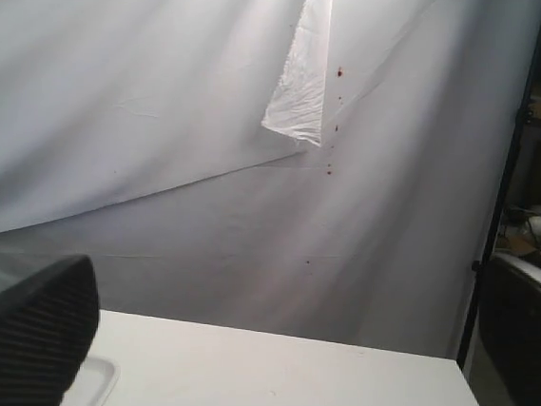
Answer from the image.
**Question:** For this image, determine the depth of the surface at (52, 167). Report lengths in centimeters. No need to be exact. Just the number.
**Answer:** 120

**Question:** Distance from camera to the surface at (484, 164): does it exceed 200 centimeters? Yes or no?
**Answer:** No

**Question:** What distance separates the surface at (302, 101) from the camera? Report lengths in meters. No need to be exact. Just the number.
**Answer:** 1.17

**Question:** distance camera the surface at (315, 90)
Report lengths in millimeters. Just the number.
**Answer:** 1168

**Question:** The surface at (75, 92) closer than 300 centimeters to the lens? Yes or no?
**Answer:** Yes

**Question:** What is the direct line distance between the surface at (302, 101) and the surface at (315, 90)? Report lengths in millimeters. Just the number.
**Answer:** 41

